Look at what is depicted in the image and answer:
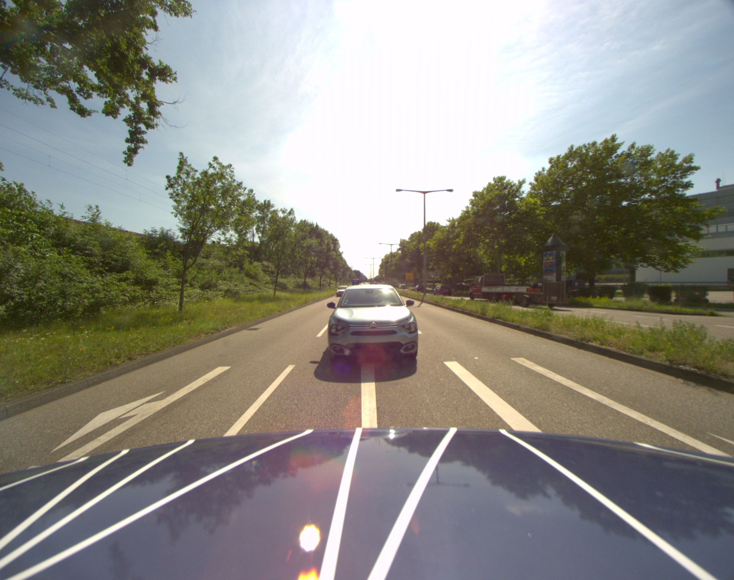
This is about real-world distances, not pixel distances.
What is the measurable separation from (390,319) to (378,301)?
1.92 metres

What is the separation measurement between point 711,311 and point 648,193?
530 inches

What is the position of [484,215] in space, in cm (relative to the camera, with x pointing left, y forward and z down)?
(-1231, 2967, -785)

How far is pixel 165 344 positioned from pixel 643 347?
10041 millimetres

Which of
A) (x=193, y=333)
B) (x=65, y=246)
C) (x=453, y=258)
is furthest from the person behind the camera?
(x=453, y=258)

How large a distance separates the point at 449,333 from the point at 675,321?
11277mm

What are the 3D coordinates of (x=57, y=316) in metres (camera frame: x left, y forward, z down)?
(10.98, 9.61, 0.93)

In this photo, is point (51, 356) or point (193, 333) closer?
point (51, 356)

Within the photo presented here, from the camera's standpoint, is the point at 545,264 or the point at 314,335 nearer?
the point at 314,335

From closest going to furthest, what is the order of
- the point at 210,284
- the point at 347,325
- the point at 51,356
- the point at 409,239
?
the point at 347,325, the point at 51,356, the point at 210,284, the point at 409,239

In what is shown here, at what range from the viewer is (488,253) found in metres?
30.4

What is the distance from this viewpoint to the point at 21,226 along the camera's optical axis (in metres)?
12.4

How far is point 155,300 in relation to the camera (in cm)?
1423

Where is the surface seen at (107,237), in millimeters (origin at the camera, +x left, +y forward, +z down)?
(14549, 15234, -2955)

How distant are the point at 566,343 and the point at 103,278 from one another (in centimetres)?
1963

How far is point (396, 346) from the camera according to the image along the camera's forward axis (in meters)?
4.88

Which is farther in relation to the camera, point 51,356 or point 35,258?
point 35,258

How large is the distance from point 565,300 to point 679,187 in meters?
18.8

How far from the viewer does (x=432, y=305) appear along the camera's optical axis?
19094 millimetres

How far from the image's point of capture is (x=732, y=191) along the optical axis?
74.7 meters

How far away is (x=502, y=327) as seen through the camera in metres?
9.39

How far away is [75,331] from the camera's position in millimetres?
8885

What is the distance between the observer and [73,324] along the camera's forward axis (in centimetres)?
987
